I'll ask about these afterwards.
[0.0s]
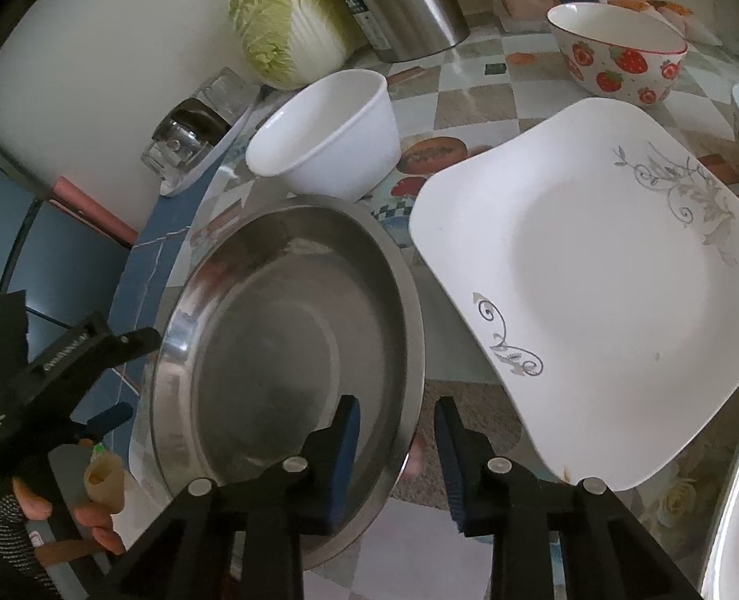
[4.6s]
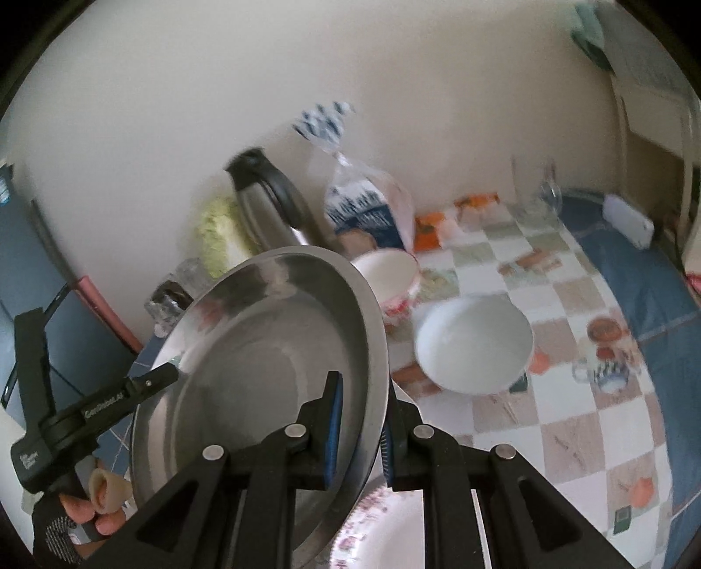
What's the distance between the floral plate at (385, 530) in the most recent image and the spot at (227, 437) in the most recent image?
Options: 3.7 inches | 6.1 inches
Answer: 6.1 inches
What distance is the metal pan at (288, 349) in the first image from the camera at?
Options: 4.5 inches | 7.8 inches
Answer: 7.8 inches
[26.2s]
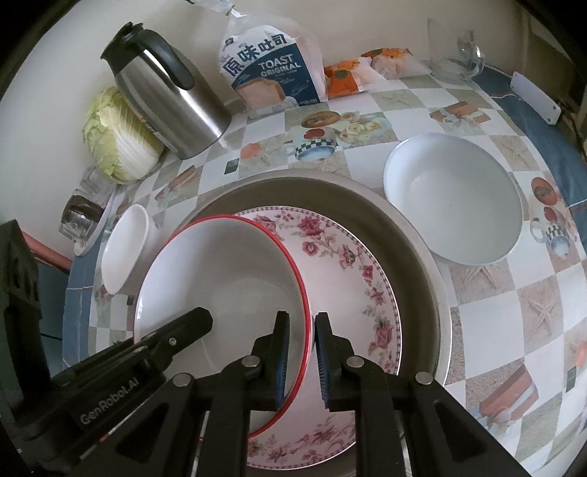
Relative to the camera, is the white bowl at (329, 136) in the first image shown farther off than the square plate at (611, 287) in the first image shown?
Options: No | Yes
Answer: Yes
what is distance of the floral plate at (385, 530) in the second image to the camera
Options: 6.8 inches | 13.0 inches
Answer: 6.8 inches
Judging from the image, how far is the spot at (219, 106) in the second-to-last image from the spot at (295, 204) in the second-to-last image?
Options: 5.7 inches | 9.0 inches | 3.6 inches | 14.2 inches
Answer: 14.2 inches
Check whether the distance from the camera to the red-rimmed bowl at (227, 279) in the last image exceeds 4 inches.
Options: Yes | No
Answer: Yes
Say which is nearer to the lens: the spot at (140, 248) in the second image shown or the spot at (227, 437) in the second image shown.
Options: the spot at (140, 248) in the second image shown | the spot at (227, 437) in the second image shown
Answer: the spot at (227, 437) in the second image shown
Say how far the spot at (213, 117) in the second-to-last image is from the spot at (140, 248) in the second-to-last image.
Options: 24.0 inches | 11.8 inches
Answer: 24.0 inches
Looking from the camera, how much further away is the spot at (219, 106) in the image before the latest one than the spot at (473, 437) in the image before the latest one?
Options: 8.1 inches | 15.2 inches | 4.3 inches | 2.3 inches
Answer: 8.1 inches
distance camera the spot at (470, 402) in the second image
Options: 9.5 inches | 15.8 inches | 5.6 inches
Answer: 9.5 inches
